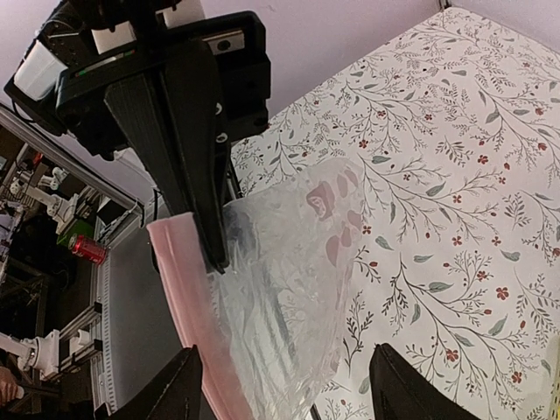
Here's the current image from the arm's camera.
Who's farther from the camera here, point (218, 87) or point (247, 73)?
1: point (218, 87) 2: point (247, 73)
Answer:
2
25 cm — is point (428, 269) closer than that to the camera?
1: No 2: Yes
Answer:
1
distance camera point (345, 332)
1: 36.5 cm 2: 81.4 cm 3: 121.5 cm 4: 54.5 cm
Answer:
1
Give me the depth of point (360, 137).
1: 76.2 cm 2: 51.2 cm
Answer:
2
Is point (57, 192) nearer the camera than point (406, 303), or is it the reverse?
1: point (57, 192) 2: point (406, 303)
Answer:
2
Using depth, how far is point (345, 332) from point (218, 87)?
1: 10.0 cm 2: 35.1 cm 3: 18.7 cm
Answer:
2
